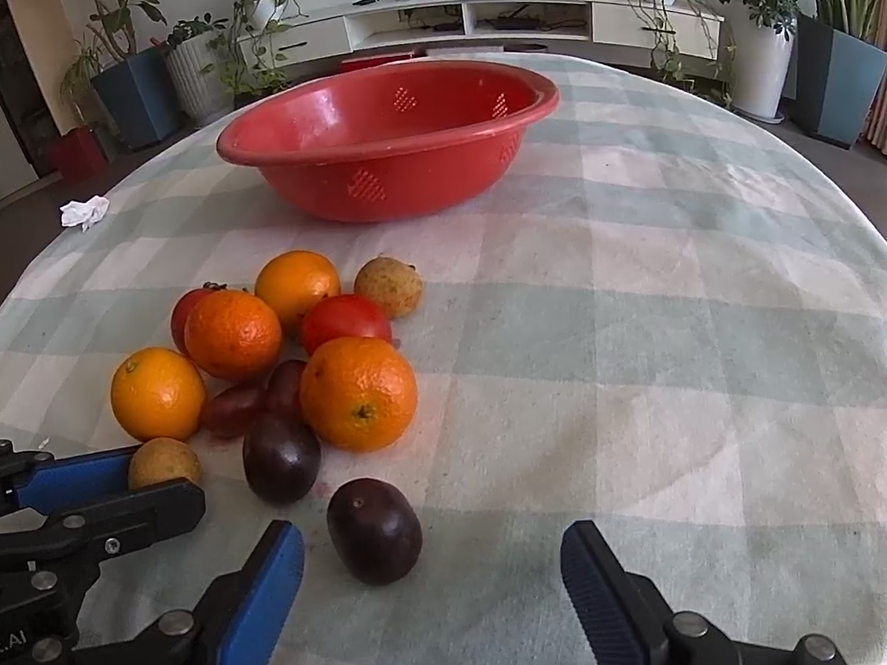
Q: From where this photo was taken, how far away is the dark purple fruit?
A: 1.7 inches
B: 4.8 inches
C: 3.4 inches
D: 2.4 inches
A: B
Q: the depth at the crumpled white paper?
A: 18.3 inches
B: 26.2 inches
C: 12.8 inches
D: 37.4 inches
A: C
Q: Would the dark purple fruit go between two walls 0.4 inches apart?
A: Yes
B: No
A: B
